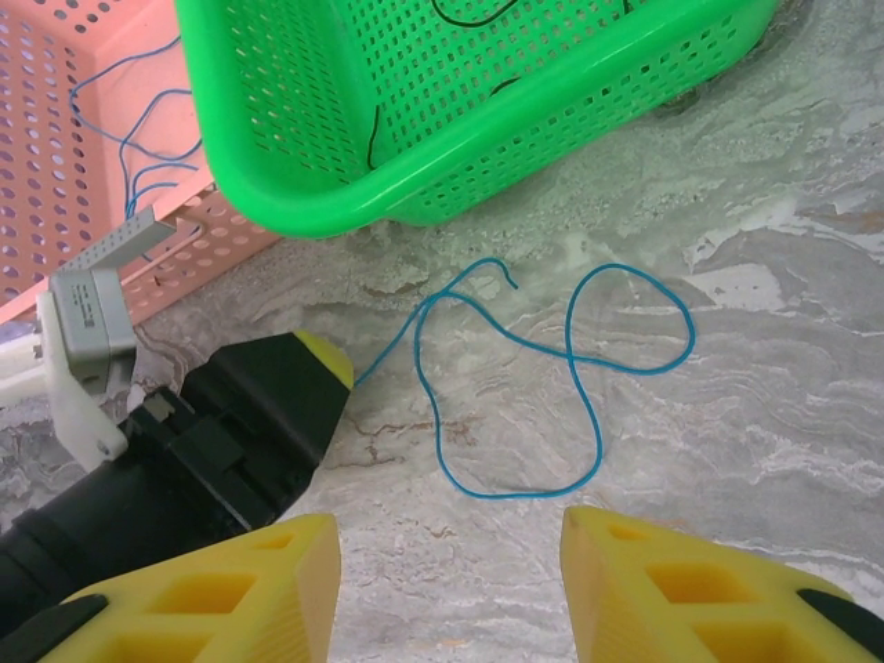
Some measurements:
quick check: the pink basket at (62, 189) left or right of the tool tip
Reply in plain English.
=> Left, I think.
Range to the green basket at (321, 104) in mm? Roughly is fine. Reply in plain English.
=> The green basket at (321, 104) sits about 289 mm away.
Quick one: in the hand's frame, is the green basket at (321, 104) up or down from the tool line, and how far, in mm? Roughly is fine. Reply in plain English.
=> For the arm to point straight at the green basket at (321, 104), its up/down shift in the gripper's own frame is 60 mm up.
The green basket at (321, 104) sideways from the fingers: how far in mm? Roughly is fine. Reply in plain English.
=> Roughly 66 mm to the left.
